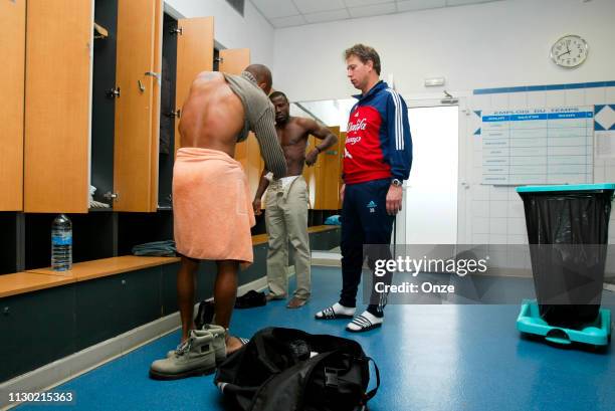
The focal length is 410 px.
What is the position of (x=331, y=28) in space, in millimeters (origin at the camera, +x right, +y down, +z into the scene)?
(273, -2043, 4680)

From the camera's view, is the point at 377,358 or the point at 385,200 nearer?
the point at 377,358

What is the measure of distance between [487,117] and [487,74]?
0.43 m

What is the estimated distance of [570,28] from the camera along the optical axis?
3910mm

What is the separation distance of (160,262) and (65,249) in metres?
0.44

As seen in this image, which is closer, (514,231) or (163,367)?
(163,367)

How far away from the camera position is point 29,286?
1.36 metres

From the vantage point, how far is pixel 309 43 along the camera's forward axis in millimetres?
4781

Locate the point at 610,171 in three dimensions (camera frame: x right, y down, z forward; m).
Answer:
(2.87, -0.32, 3.84)

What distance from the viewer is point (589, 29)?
386 centimetres

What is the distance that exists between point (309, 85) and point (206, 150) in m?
3.41

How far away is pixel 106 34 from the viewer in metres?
2.28

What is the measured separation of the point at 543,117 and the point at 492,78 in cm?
62

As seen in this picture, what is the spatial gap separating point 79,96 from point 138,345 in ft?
3.75

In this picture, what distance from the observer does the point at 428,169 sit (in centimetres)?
433

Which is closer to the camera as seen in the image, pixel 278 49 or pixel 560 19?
pixel 560 19

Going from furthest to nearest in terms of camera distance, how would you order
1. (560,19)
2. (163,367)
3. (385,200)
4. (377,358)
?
(560,19), (385,200), (377,358), (163,367)

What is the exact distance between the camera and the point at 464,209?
13.9 feet

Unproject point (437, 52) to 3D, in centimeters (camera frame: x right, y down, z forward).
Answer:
(138, -162, 429)

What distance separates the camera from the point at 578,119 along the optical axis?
154 inches

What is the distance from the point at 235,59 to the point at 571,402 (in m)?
2.92

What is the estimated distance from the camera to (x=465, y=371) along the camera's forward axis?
66.2 inches

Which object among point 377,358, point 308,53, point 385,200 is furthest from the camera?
point 308,53
